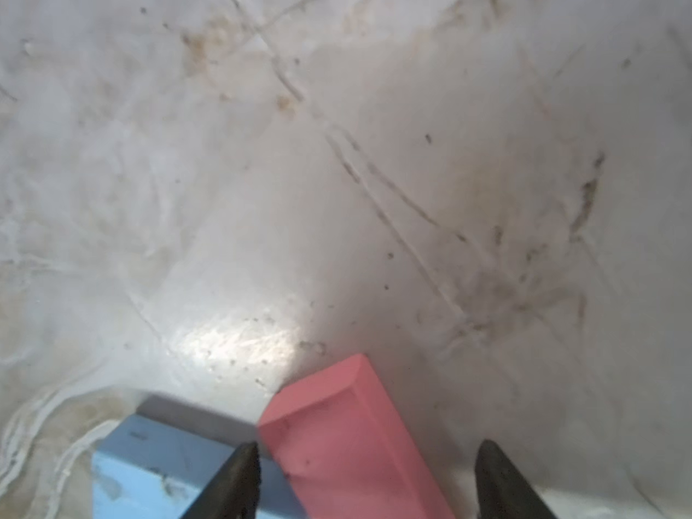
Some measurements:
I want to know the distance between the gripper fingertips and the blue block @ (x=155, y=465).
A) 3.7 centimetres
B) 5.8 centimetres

B

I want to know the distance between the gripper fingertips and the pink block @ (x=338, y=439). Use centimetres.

1.7 centimetres

